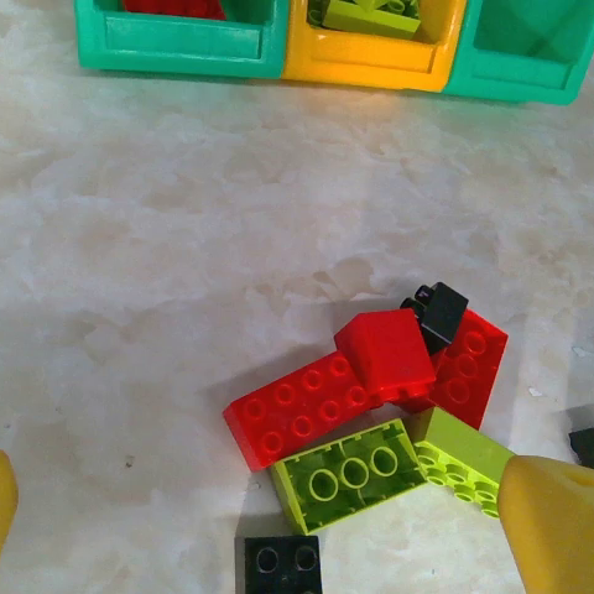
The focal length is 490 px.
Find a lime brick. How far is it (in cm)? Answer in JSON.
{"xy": [348, 473], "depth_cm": 22.1}
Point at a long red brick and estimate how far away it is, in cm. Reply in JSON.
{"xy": [298, 408], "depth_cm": 22.2}
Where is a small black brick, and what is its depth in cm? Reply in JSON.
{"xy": [441, 309], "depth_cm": 25.3}
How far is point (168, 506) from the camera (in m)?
0.210
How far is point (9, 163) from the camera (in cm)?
26.1
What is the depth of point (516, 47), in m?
0.408
